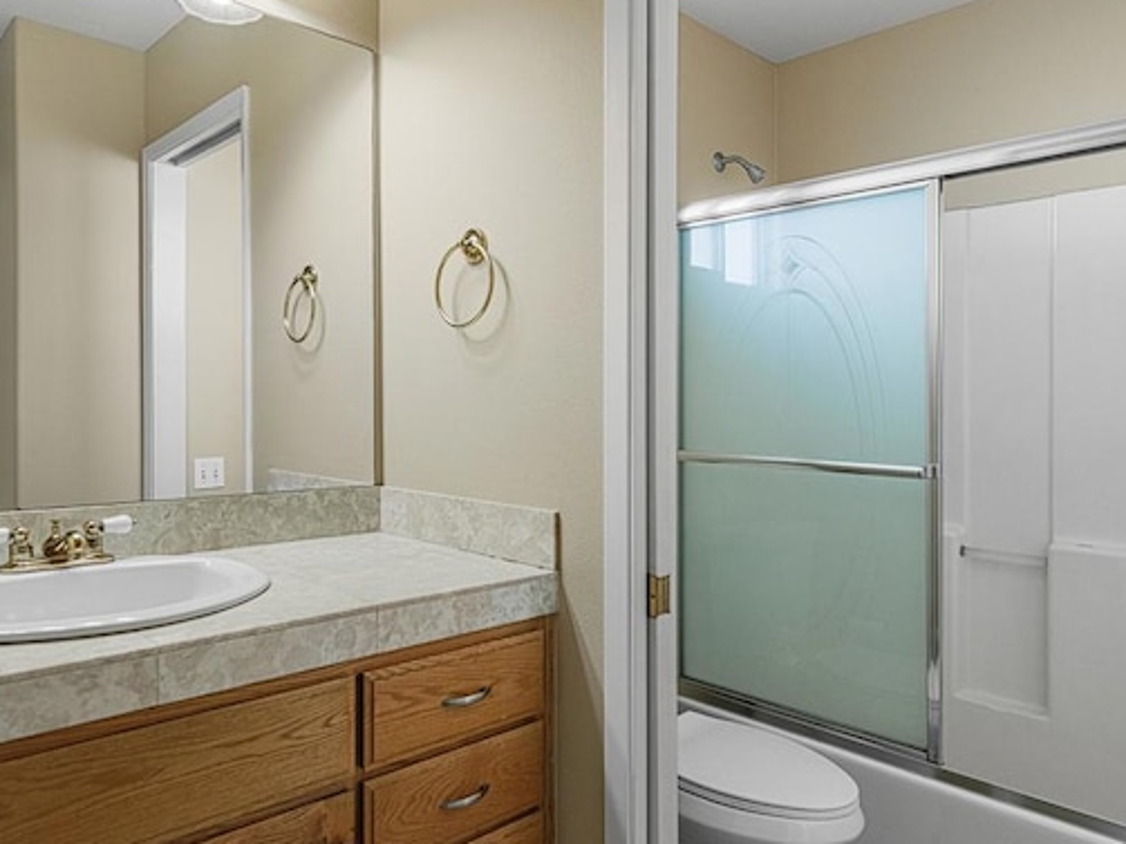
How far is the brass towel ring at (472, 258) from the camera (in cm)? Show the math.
Edge pixels: (466, 229), (465, 330)
True size: about 20.3 cm
Size in the image = sqrt((466 - 465)^2 + (330 - 229)^2) = 101 px
Focal length: about 880 px
Distance = focal length * true size / size in the image = 880 * 20.3 / 101 = 176.9 cm
